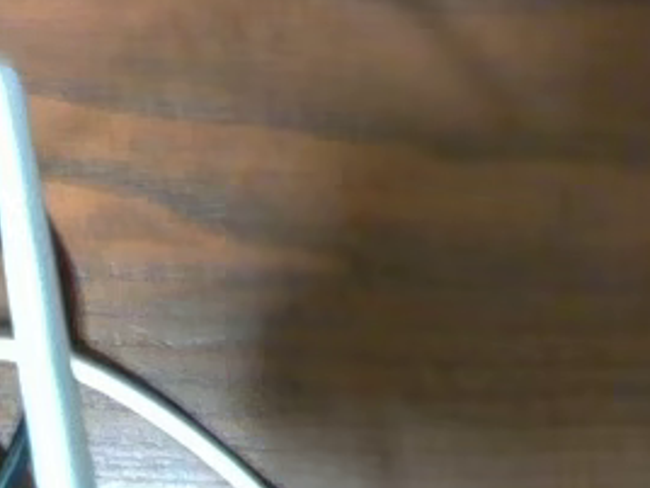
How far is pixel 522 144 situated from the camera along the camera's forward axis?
14.1 centimetres

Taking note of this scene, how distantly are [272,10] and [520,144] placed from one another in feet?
0.161

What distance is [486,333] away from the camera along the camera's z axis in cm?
13.8

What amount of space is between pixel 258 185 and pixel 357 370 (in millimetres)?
37

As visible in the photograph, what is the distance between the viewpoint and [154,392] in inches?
5.41

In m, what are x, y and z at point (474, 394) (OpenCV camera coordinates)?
(0.025, 0.026, 0.137)

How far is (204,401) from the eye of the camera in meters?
0.137

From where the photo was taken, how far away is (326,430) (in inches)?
5.37

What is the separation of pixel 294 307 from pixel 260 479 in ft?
0.101

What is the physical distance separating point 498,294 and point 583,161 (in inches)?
1.04

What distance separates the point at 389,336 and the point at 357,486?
27 mm

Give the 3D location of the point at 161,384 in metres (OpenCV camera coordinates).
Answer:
(-0.029, 0.025, 0.138)

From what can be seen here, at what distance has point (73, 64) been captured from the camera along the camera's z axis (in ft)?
0.471

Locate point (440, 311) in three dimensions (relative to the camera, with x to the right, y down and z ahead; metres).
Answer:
(0.019, 0.012, 0.138)

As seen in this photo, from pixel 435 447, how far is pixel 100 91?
0.087 m

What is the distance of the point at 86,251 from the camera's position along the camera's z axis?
140 mm

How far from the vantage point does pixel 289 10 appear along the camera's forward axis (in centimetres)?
14.4

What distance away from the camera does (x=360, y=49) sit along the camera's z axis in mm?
143
